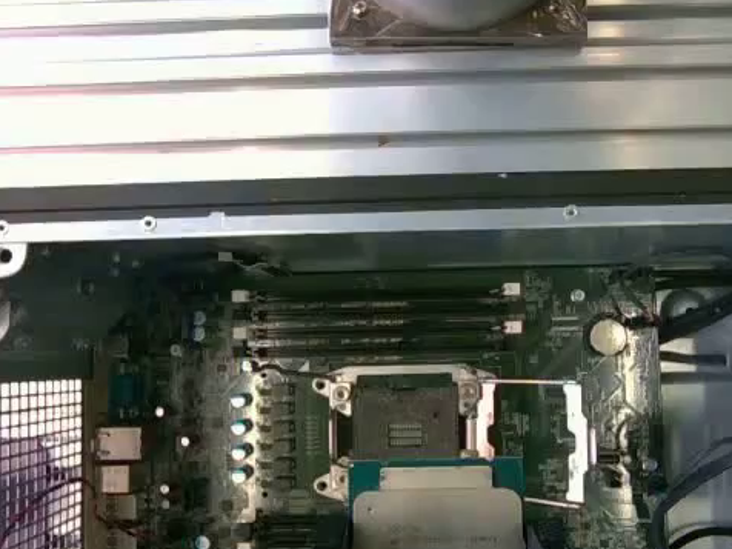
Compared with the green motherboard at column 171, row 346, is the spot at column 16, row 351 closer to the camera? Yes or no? yes
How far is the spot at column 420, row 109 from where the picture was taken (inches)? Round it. 15 in
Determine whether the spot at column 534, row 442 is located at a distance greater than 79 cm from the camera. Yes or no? no
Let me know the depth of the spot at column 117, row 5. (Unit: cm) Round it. 40 cm
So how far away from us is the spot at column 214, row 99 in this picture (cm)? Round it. 39 cm
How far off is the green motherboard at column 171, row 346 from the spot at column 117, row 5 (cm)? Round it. 22 cm
